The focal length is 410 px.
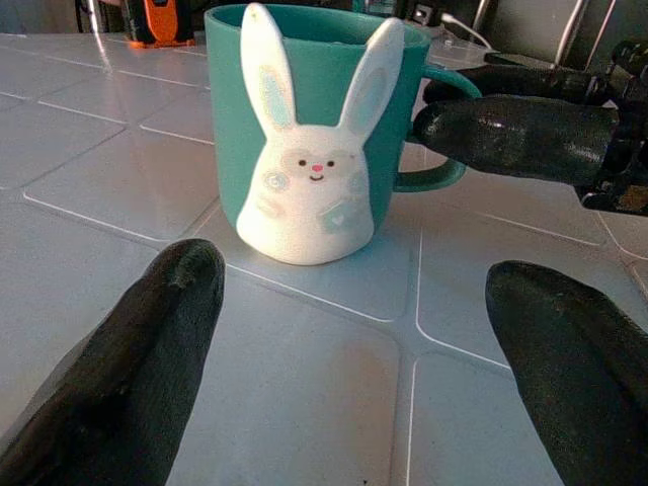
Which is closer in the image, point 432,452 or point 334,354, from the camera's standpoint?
point 432,452

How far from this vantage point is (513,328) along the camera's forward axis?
8.9 centimetres

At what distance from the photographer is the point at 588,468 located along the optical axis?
0.216ft

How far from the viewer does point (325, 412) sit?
127 mm

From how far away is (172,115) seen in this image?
1.042 feet

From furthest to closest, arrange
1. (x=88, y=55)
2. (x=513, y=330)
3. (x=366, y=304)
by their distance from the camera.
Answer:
(x=88, y=55) > (x=366, y=304) > (x=513, y=330)

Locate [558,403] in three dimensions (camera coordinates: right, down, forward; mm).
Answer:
(42, 29, 73)

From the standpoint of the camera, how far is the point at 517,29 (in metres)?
0.82

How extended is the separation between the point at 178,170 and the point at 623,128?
0.717ft

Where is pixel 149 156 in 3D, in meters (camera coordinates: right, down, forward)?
(-0.113, -0.054, 0.259)

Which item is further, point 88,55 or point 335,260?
point 88,55

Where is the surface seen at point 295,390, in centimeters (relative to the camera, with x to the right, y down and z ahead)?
(-1.0, 4.8, 13.3)

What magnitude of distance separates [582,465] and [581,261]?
0.16 meters

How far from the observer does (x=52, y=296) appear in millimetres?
157

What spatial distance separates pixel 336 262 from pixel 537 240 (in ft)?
0.36

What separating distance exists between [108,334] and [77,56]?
1.630 ft

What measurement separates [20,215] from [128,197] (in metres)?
0.05

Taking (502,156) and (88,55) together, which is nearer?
(502,156)

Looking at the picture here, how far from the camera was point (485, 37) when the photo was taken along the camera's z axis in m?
0.86

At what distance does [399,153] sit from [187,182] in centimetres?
12.9

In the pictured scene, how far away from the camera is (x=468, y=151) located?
0.521 ft

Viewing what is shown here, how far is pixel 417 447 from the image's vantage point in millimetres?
120

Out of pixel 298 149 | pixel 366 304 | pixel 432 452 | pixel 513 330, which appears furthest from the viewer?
pixel 366 304
